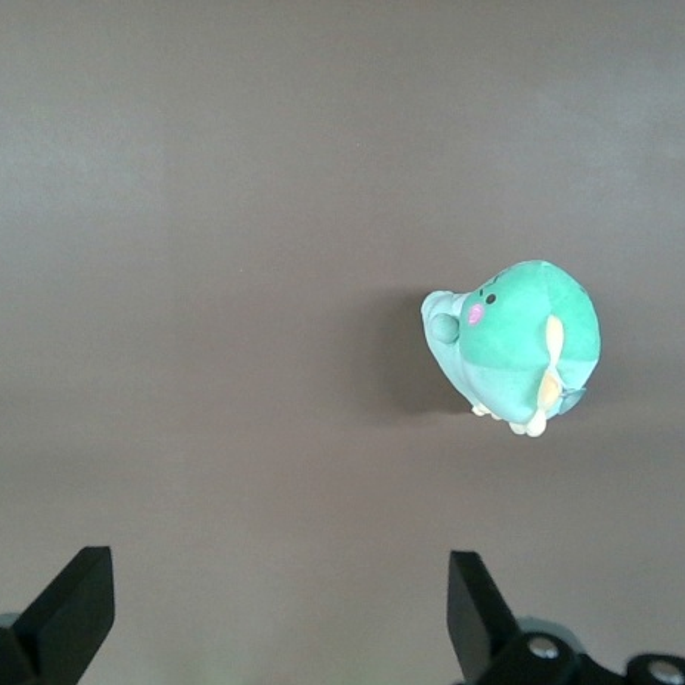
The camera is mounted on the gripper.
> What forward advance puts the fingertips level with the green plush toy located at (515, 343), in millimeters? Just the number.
254
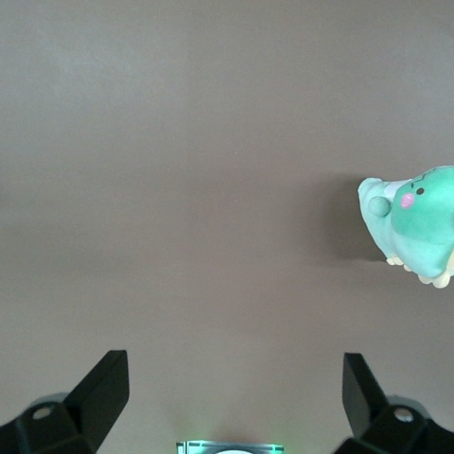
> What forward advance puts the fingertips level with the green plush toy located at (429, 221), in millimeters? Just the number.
219
